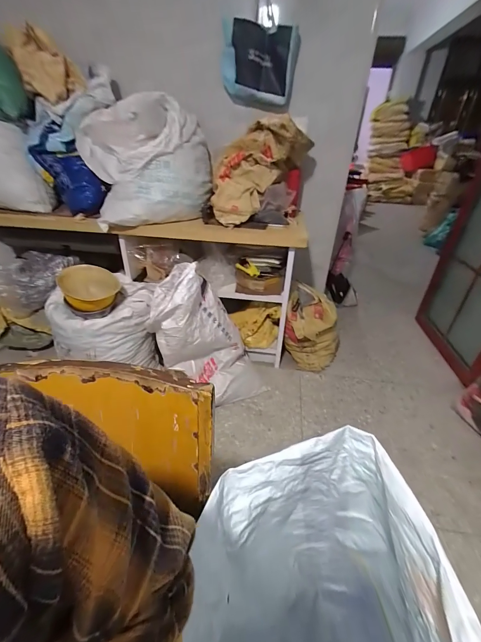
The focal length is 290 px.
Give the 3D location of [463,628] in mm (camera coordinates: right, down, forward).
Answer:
(221, 305, 280)

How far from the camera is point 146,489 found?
25.1cm

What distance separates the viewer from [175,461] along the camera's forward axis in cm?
47.3

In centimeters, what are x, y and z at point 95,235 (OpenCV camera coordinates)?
(-68.0, -40.0, 135.3)

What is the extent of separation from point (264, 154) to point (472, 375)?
1568 millimetres

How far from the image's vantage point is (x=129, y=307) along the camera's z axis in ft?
4.159

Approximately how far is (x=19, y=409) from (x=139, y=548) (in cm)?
16.3

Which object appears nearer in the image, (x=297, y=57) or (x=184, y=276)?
(x=184, y=276)

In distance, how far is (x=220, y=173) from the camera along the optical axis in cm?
129.2

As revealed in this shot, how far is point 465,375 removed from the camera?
5.285 feet

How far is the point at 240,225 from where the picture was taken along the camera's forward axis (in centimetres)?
132.9

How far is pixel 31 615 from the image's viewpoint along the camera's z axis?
140 mm

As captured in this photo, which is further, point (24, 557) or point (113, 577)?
point (113, 577)

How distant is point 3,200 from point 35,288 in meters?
0.436

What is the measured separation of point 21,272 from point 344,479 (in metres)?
1.768

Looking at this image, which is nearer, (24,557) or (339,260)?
(24,557)

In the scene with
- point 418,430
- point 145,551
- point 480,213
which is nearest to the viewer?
point 145,551

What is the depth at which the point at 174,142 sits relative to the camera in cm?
123.9

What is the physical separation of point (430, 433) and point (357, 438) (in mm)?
1101

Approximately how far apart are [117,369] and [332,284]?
2.163 metres

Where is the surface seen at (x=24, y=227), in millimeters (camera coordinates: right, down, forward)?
(-994, -431, 1329)

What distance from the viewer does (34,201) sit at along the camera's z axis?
4.526 ft

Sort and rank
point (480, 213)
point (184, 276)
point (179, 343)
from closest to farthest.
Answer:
point (184, 276)
point (179, 343)
point (480, 213)
